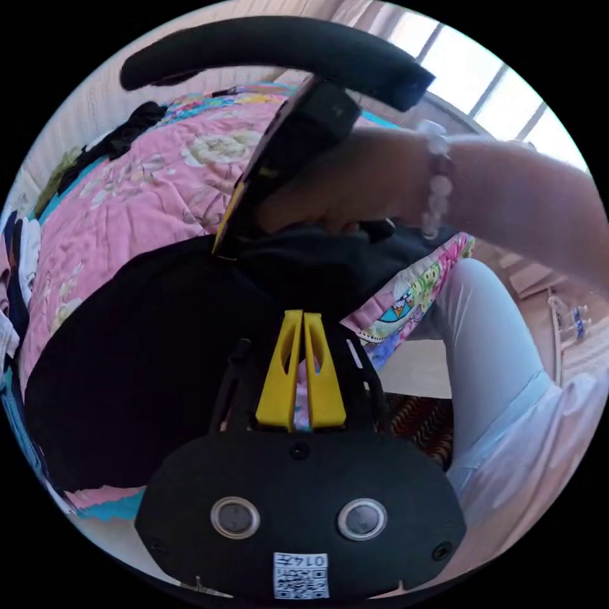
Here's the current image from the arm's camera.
Between point <422, 277> and point <278, 238>, the object deeper in the scene is point <422, 277>.
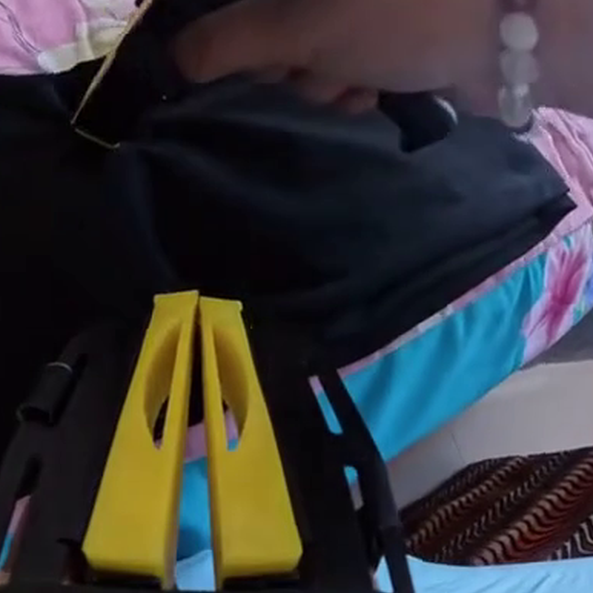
Between point <558, 530> and point <327, 123>, the object deeper in the scene is point <558, 530>.
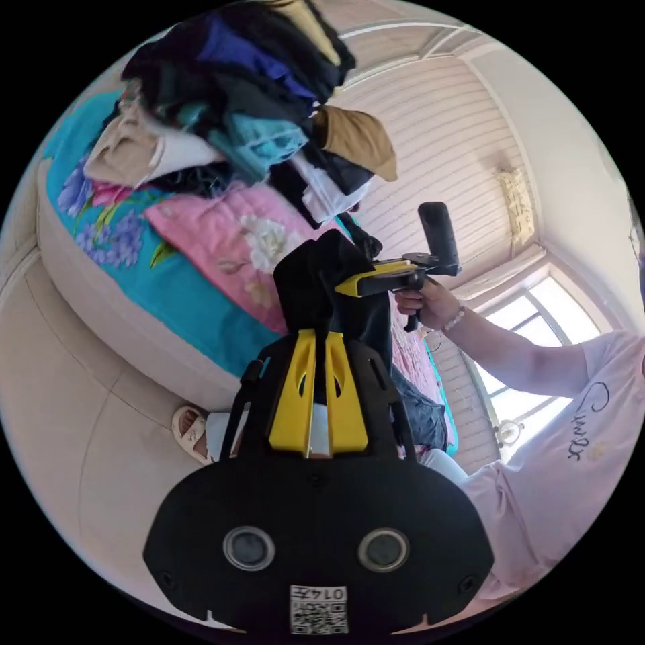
Between point <324, 177> and point <197, 291>, the object deeper in the scene is point <324, 177>.
